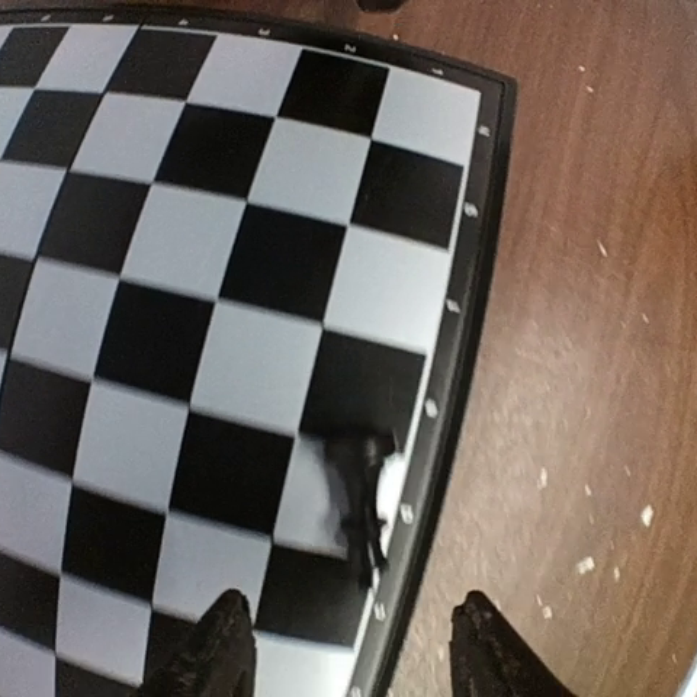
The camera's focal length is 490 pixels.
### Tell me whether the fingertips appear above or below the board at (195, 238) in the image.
below

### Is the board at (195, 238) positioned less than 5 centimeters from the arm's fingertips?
nope

